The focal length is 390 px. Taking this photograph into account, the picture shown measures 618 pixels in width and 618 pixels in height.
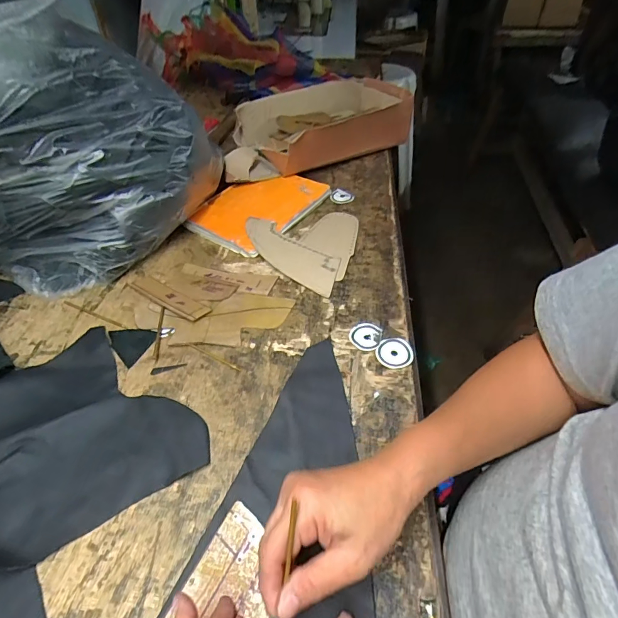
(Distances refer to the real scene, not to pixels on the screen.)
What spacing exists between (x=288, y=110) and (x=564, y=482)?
747 millimetres

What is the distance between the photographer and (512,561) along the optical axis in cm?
24.7

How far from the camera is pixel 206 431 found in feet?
1.208

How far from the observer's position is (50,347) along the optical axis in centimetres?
44.4

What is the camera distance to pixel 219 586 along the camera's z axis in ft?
0.925

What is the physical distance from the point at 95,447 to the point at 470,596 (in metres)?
0.318

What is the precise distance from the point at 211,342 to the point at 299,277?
0.461 feet

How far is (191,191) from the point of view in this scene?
526mm

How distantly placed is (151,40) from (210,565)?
3.481ft

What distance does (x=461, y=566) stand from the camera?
0.282 meters

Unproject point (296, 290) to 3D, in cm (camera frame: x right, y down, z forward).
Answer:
(-1.5, -2.3, 49.6)

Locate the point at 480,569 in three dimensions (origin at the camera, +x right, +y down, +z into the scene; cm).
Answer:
(11.5, 17.5, 26.4)

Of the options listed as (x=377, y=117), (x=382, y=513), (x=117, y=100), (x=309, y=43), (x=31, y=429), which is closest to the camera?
(x=382, y=513)

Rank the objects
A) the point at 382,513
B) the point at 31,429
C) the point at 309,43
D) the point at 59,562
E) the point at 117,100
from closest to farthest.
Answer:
1. the point at 382,513
2. the point at 59,562
3. the point at 31,429
4. the point at 117,100
5. the point at 309,43

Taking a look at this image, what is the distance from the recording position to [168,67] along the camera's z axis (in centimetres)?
104.5

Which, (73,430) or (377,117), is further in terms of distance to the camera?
(377,117)

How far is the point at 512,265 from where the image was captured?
1.731 metres

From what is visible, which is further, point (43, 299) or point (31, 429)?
point (43, 299)

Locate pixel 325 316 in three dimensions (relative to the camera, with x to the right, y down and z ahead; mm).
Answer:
(19, 9, 466)

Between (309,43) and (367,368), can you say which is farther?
(309,43)

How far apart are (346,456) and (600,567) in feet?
0.611

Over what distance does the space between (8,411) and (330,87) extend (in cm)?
73.5

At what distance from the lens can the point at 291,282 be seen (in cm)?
50.5
